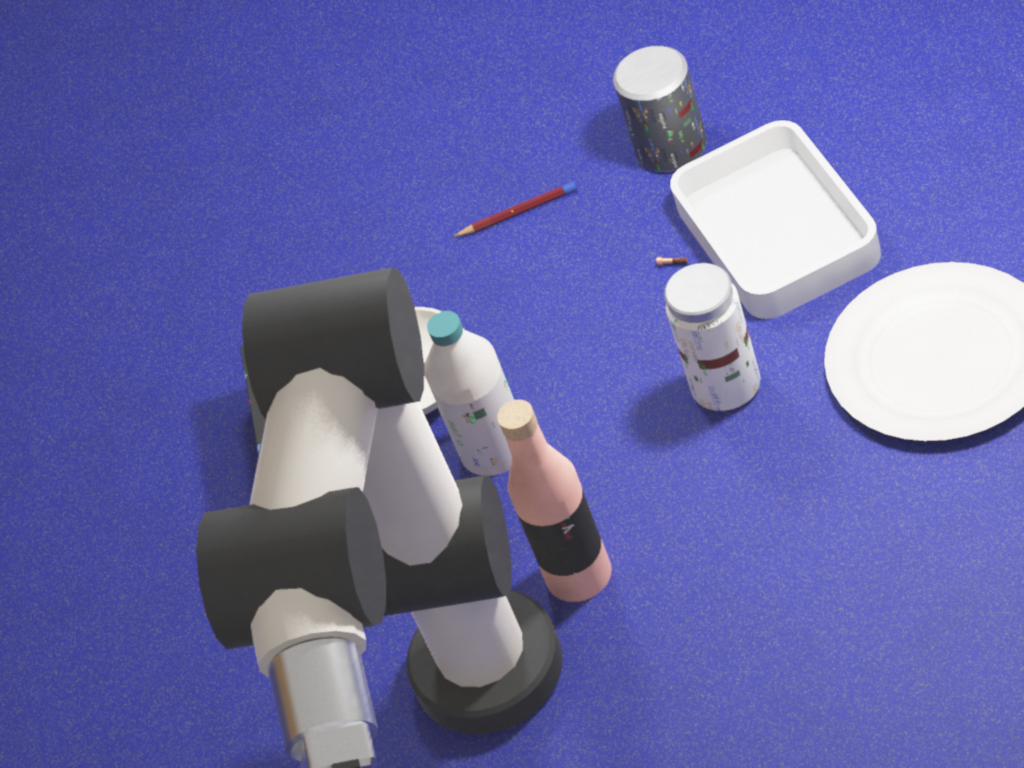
If I'm looking through this camera, how far away is the jar at pixel <712, 337>?
=> 7.5 feet.
What's the distance from my viewpoint to the can at pixel <660, 108>?
=> 8.2 feet.
Measure how far the jar at pixel <712, 337> and the bottle at pixel <468, 393> are from each other.
=> 0.7 feet.
Report the point-to-point distance between the can at pixel <660, 108> and the tray at pixel <776, 219>.
=> 0.5 feet.
I'd like the distance from the camera to the surface at <546, 684>.
=> 7.2 feet.
Where along the depth axis is the bottle at pixel <468, 393>, counting from the camera?
=> 7.5 feet.
Find the distance between the tray at pixel <776, 219> and the camera.
=> 8.2 feet.
